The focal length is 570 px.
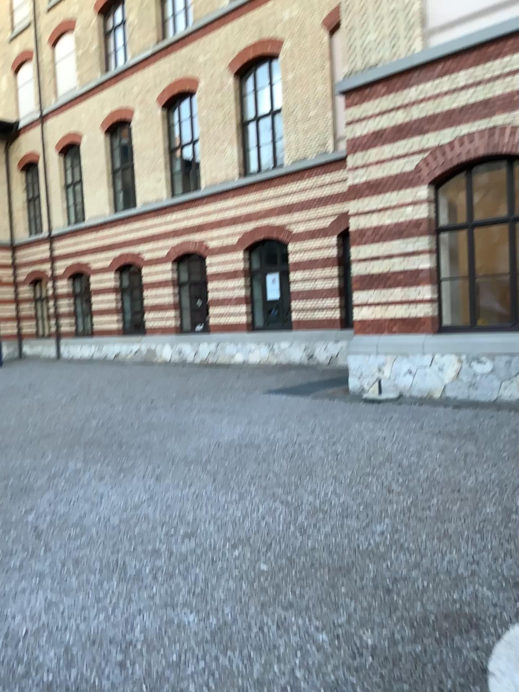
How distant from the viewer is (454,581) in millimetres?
3129

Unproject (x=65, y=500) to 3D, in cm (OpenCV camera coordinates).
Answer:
(-162, 135, 480)

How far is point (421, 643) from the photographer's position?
259 centimetres

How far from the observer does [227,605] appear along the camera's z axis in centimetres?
303

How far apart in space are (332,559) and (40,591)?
5.63ft

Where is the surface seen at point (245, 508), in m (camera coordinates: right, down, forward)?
(-0.10, 1.31, 4.44)

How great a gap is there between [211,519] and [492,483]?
2.21 m

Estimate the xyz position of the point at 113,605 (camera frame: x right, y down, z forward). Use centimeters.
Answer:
(-78, 144, 309)

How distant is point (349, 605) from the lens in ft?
9.69

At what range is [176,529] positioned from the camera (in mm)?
4086

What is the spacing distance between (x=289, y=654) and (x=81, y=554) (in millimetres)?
1755

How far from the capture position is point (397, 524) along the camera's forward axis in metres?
3.94

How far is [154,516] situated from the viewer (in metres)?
4.37

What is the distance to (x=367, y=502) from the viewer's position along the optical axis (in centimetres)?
438

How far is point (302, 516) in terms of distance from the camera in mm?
4215
